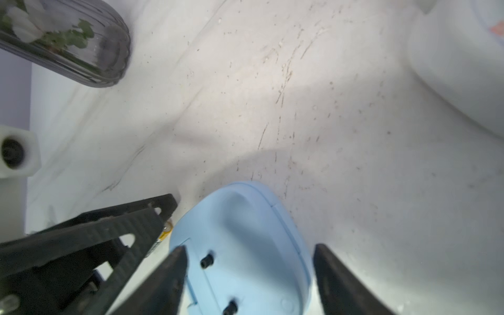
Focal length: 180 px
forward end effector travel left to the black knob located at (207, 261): 1 centimetre
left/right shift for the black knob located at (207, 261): left: 3 centimetres
